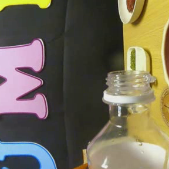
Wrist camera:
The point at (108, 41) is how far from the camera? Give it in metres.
around 0.769 m
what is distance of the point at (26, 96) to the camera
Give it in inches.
around 30.1 in
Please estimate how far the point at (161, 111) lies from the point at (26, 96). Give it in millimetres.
around 563 mm
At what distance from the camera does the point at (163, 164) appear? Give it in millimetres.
around 98 mm
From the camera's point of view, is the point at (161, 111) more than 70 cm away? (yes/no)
no
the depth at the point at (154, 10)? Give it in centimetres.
around 41.2 cm
